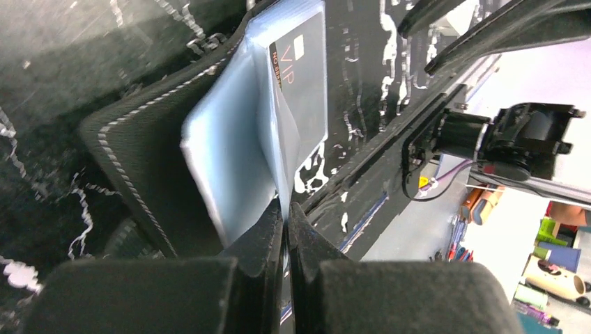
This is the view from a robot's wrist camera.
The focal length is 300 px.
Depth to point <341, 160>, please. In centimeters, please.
Maybe 28.4 centimeters.
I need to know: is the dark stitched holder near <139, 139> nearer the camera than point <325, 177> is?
yep
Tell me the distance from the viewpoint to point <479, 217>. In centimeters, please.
Its depth is about 71.2 centimeters.
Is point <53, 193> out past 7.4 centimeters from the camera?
yep
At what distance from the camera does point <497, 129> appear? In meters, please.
Point <497, 129> sits about 0.374 meters away.
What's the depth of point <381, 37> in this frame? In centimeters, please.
I'd estimate 27.3 centimeters.
